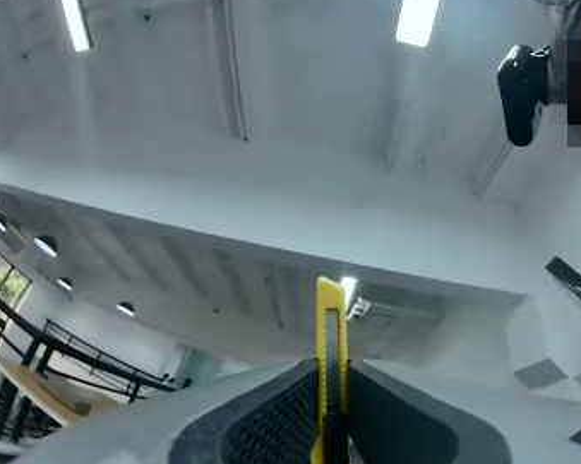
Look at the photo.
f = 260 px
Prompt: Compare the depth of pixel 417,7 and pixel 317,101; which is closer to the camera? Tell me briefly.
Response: Pixel 417,7, by the look of it.

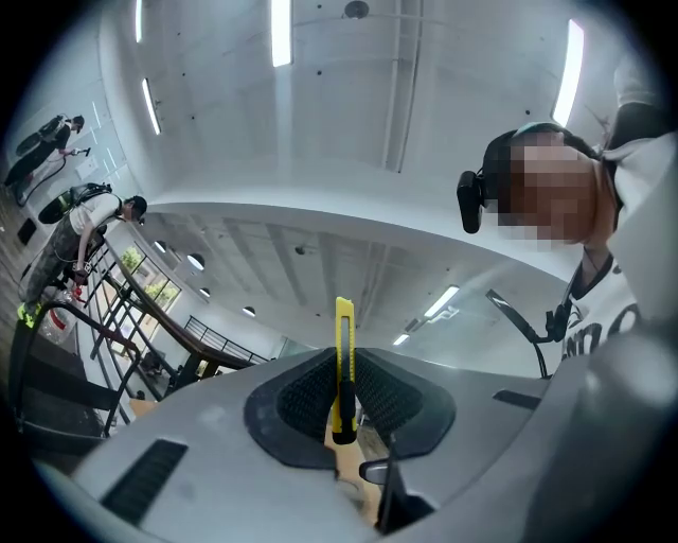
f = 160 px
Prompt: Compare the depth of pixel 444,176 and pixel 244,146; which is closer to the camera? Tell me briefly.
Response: Pixel 444,176, by the look of it.

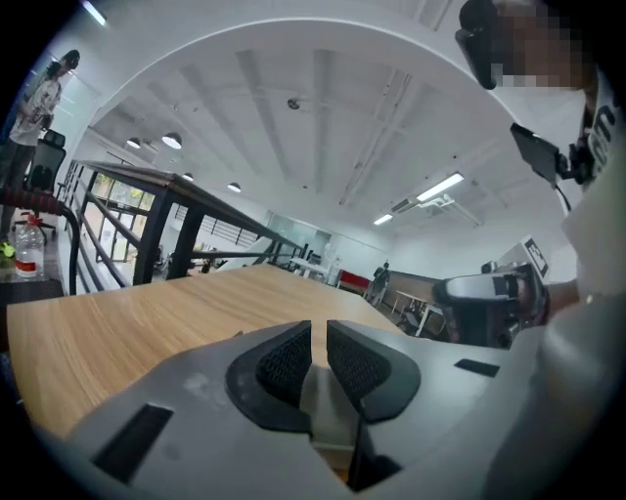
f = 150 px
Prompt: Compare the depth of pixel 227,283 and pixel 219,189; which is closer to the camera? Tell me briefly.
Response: Pixel 227,283, by the look of it.

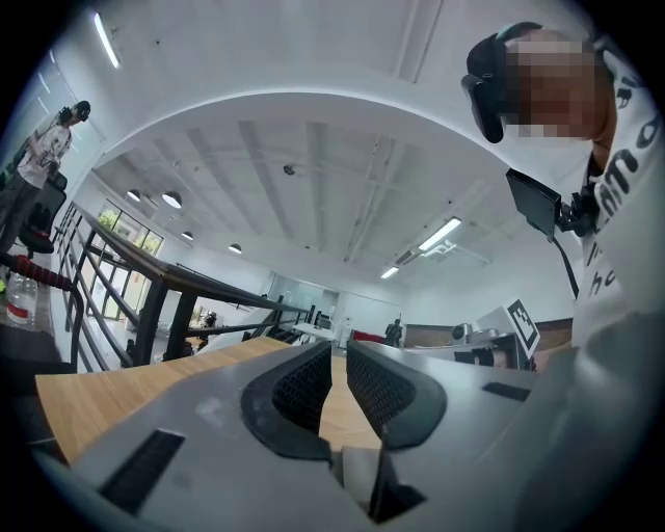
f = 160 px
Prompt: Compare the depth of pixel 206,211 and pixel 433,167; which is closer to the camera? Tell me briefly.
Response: Pixel 433,167, by the look of it.

